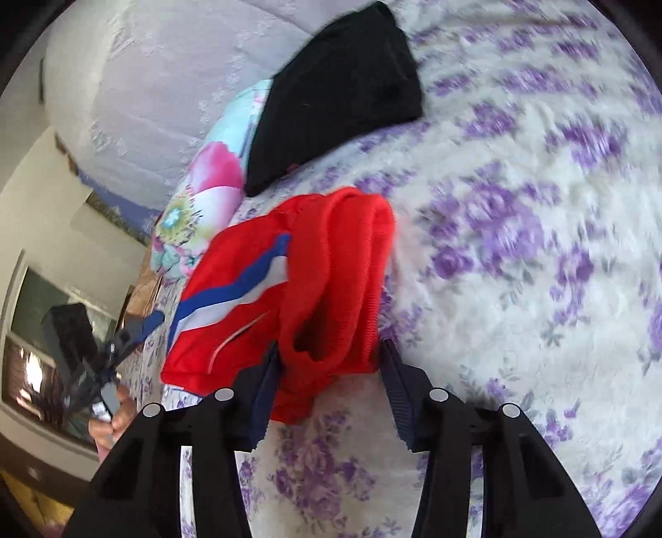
The depth of the spot at pixel (x=331, y=144) is 23.2cm.
Between the spot at pixel (x=261, y=100) and the spot at pixel (x=337, y=116), the greater distance from the camera belongs to the spot at pixel (x=261, y=100).
The distance from the camera to the spot at pixel (x=149, y=200) is 86.5cm.
Looking at the spot at pixel (x=451, y=294) and the spot at pixel (x=228, y=409), the camera sits closer to the spot at pixel (x=228, y=409).
